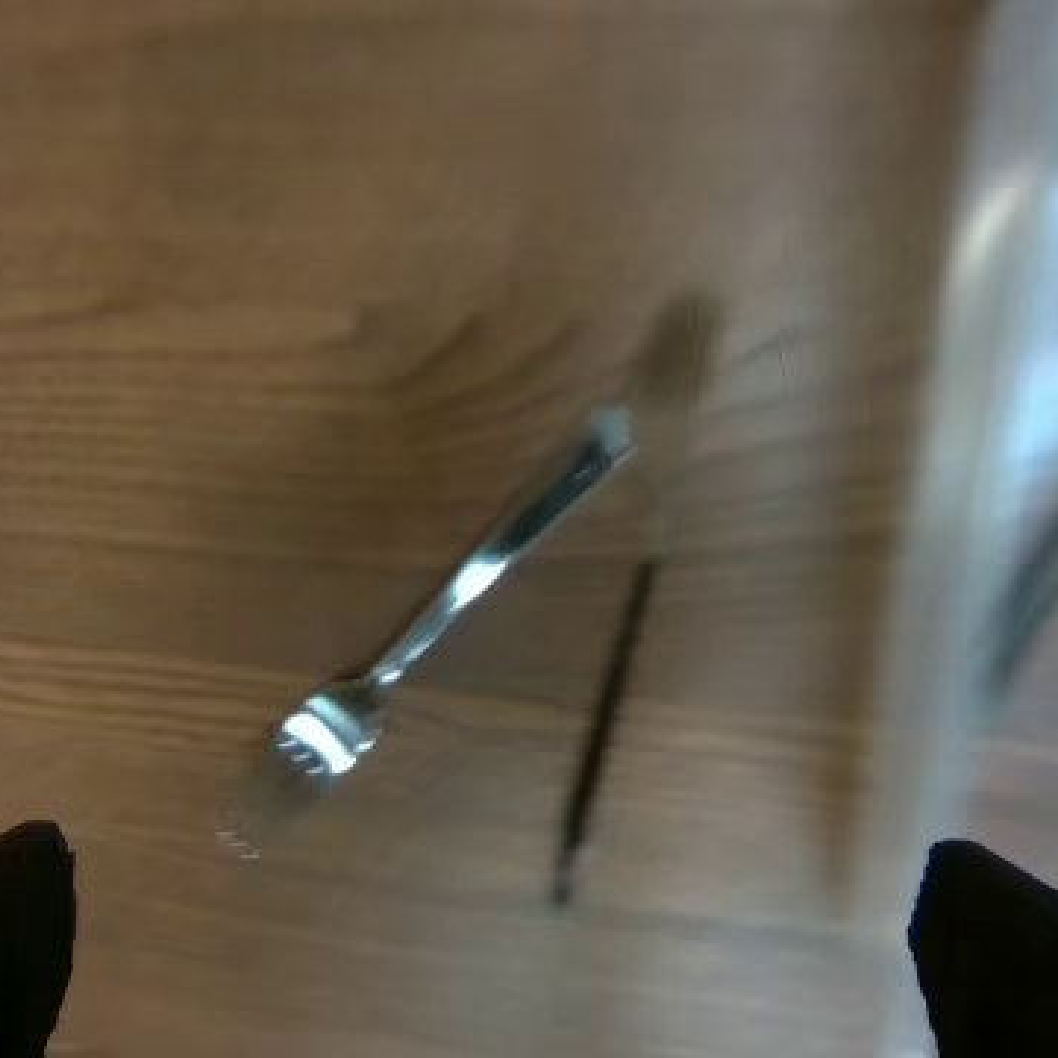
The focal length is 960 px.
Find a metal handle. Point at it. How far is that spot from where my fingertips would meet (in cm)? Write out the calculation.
Where the fingertips would meet: pixel (490, 870), depth ~ 9.5 cm
Metal handle: pixel (598, 454), depth ~ 29.8 cm
Forward = object depth - fingertip depth = 29.8 - 9.5 = 20.3 cm
Right of the fingertips ~ 3.1 cm
Down from the fingertips ~ -5.8 cm
Straight-line distance = sqrt(forward**2 + right**2 + down**2) = sqrt(20.3**2 + 3.1**2 + (-5.8)**2) = 21.3 cm
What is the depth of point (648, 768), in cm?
31.3
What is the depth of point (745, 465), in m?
0.29
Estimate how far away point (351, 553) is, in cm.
31.7
